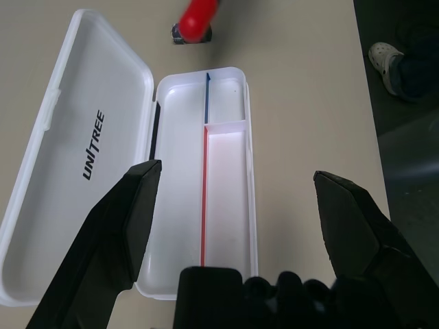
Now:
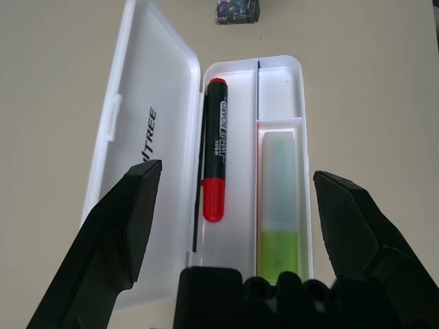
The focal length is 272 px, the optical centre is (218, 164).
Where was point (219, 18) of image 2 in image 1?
[174, 39]
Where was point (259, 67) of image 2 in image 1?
[209, 79]
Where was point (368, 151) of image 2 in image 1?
[307, 149]
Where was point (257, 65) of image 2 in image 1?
[206, 77]
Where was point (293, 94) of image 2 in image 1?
[240, 102]
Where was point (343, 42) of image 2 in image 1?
[284, 56]
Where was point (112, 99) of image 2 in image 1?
[51, 93]
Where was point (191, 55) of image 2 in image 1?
[144, 68]
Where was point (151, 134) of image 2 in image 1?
[97, 134]
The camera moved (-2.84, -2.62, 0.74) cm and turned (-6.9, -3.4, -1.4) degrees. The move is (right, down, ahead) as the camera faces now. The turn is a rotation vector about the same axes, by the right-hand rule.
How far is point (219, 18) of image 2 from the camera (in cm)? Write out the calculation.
Match in image 1: (174, 39)
Lens distortion: small
Corrected for the turn = (174, 39) rotated by (6.9, 3.4, 1.4) degrees = (192, -3)
Disparity in x = 192 - 219 = -27 px
Pixels from centre = 192 - 218 = -26 px
Depth = (focal length * move right - pixels from centre * move ahead) / disparity = (272 * (-2.84) - (-26) * 0.74) / (-27) = (-772.48 - (-19.24)) / (-27) = -753.24 / (-27) = 27.9 cm
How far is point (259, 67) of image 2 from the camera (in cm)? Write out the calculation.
Match in image 1: (209, 79)
Lens distortion: small
Corrected for the turn = (209, 79) rotated by (6.9, 3.4, 1.4) degrees = (228, 41)
Disparity in x = 228 - 259 = -31 px
Pixels from centre = 228 - 218 = 10 px
Depth = (focal length * move right - pixels from centre * move ahead) / disparity = (272 * (-2.84) - 10 * 0.74) / (-31) = (-772.48 - 7.4) / (-31) = -779.88 / (-31) = 25.2 cm
